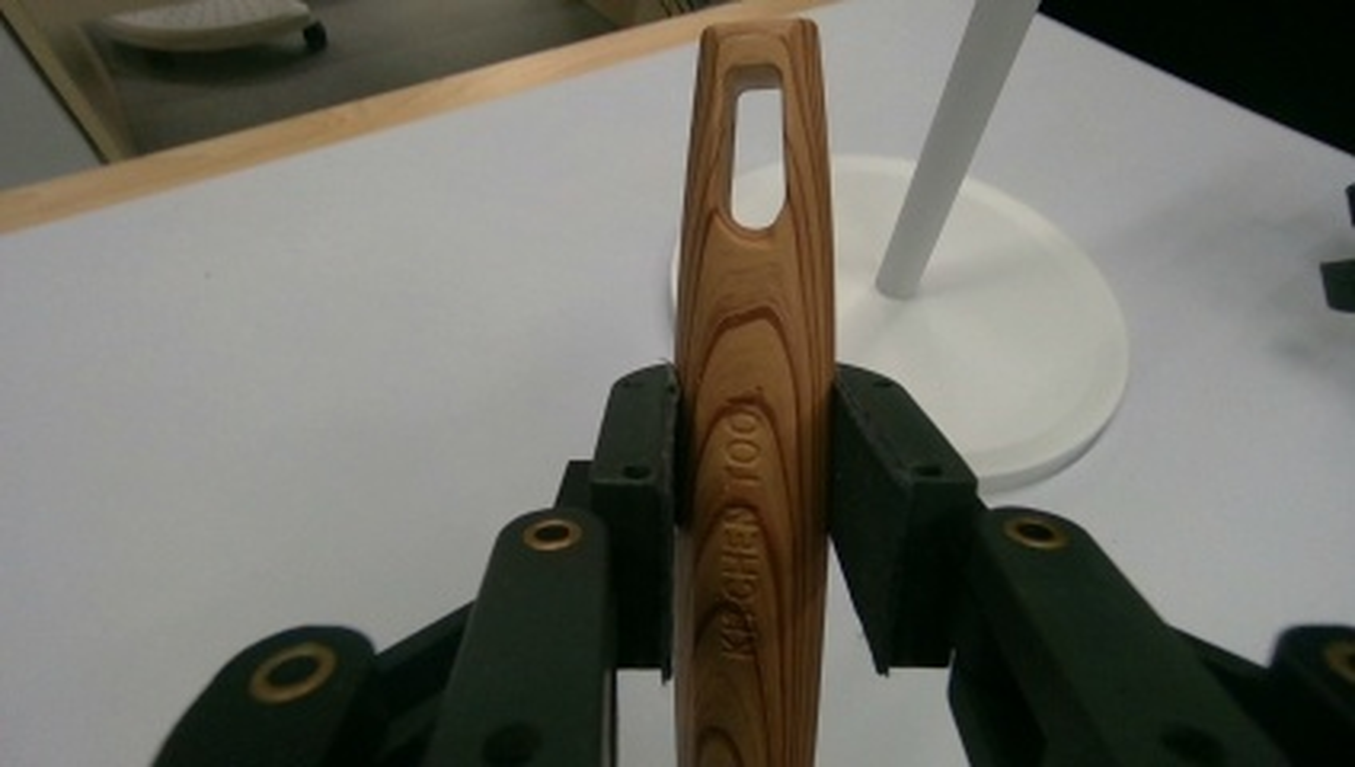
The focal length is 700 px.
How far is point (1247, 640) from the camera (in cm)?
23.4
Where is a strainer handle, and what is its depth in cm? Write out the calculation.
Position in the image: (758, 365)
Edge pixels: (682, 393), (829, 393)
Size in the image = 829 − 682 = 147 px
Physical size ≈ 2.0 cm
Depth = focal length × physical size / size in the image = 700 × 2.0 / 147 = 9.5 cm
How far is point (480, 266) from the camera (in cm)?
33.2
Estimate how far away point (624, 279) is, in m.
0.329
